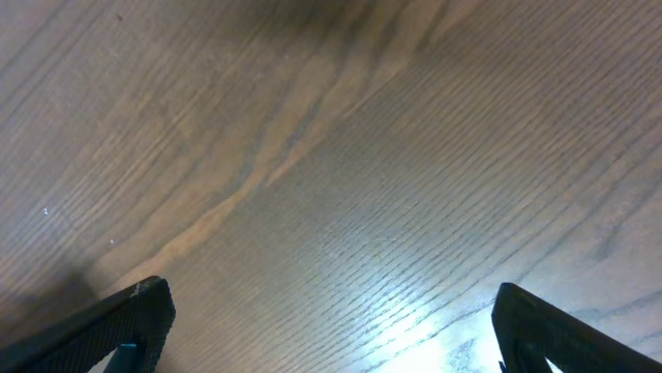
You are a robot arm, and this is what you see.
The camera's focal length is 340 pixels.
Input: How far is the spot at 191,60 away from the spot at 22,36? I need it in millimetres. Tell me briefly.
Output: 159 millimetres or so.
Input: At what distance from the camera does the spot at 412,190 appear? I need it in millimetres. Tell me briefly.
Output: Looks like 235 millimetres.
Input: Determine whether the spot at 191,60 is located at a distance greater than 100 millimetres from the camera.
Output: yep
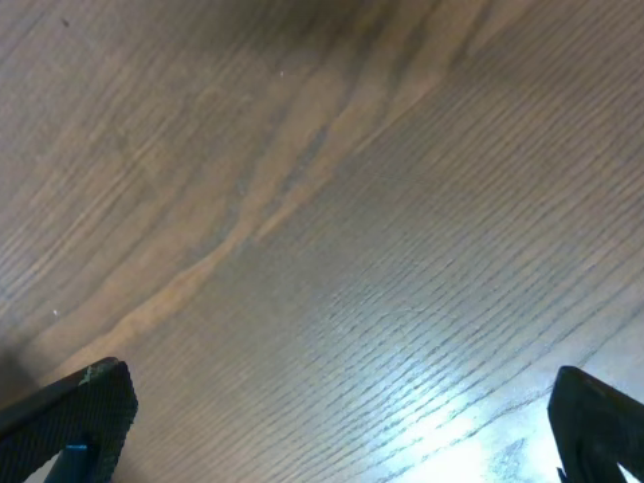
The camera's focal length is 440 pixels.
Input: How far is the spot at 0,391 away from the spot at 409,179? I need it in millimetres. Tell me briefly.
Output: 326 millimetres or so.
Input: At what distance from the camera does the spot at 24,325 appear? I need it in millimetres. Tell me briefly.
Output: Looks like 306 millimetres.
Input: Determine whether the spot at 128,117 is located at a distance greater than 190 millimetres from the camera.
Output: yep
